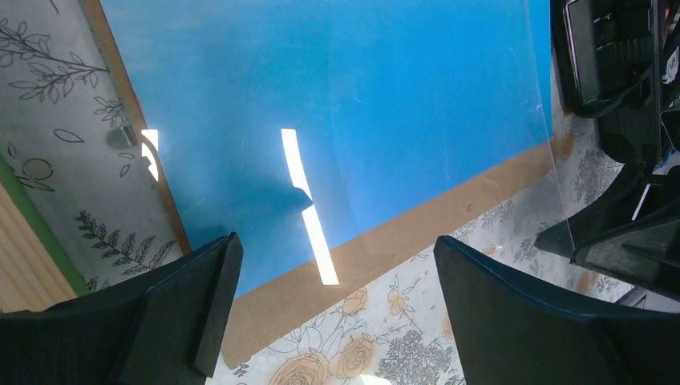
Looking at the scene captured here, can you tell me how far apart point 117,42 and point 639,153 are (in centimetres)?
45.9

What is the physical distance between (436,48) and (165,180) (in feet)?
0.552

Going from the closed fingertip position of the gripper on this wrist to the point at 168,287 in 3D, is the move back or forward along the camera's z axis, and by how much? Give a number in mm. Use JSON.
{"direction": "back", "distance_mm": 61}

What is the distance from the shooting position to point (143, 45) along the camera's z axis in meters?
0.120

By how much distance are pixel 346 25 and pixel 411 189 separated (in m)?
0.101

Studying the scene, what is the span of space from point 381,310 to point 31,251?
17.8 centimetres

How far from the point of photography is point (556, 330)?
0.065 m

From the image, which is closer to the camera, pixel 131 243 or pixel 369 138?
pixel 131 243

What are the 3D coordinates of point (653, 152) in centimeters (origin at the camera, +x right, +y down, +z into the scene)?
(31.9, -4.5, 35.0)

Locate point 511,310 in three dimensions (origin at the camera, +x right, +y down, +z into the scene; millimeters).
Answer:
(41, 28, 83)

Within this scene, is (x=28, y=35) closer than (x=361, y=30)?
Yes

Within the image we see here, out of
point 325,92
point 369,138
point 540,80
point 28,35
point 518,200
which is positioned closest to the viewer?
point 28,35

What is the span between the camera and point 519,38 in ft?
0.833

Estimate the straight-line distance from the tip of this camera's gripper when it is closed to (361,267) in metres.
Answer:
0.058

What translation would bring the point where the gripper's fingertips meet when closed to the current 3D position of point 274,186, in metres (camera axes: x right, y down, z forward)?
(-0.029, -0.023, 0.010)

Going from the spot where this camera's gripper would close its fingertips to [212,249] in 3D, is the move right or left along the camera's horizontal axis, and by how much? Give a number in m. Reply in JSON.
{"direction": "left", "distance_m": 0.043}

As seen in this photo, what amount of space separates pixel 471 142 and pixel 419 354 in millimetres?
158

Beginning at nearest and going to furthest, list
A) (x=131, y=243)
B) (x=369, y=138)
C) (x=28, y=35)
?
1. (x=28, y=35)
2. (x=131, y=243)
3. (x=369, y=138)

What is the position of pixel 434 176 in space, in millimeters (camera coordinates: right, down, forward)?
(60, -13, 224)

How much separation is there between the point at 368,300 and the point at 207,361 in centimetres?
11.8

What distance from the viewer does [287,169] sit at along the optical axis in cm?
16.2

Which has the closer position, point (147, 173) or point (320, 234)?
point (147, 173)

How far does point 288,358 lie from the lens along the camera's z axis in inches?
7.29

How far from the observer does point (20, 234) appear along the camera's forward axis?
0.099m

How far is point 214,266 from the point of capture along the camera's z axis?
0.392ft

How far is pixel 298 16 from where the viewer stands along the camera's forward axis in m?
0.153

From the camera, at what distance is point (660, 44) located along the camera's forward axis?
0.293 m
